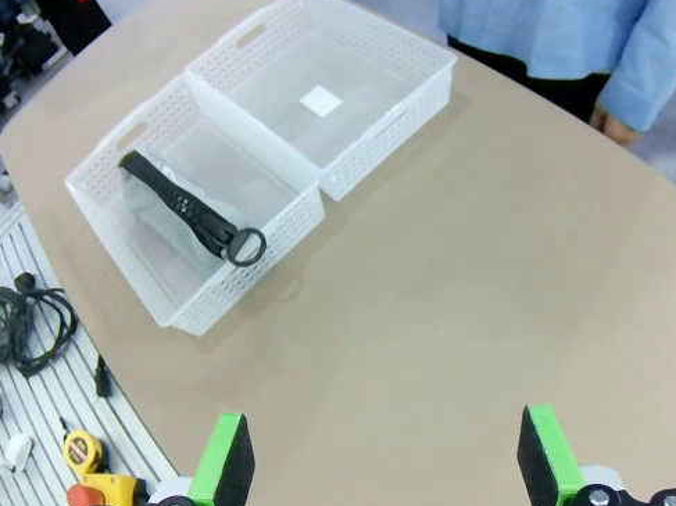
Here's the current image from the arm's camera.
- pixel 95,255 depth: 62 cm
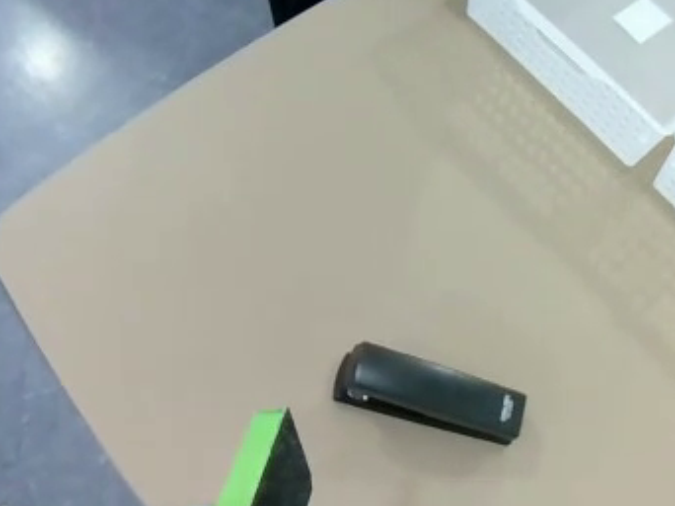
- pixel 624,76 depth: 56 cm
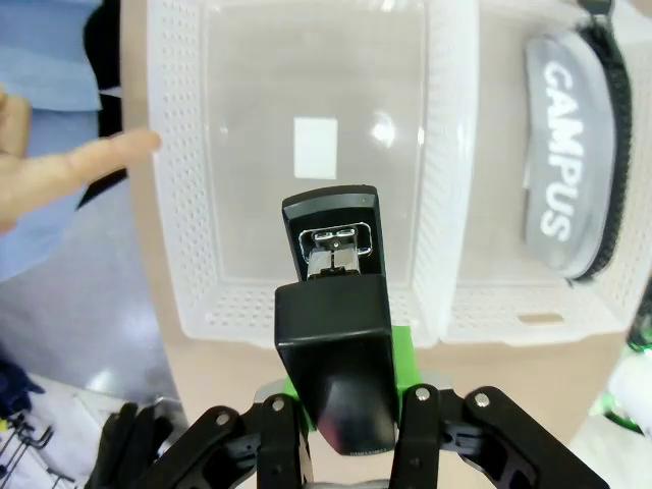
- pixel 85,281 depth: 145 cm
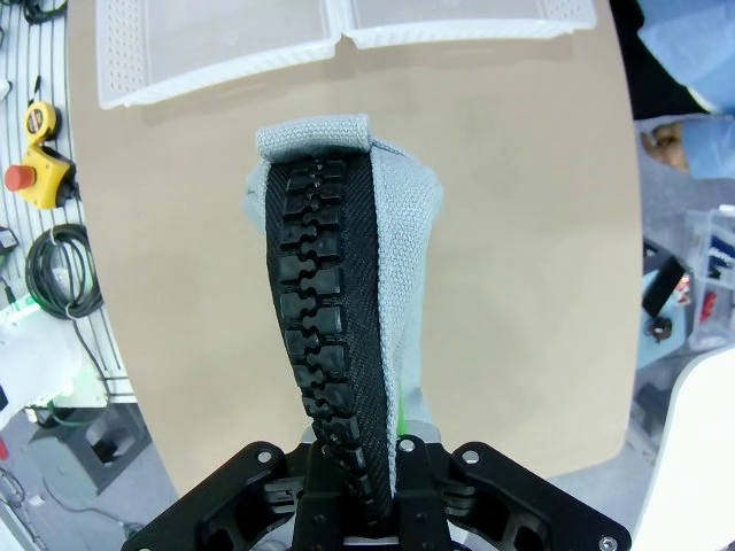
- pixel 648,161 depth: 121 cm
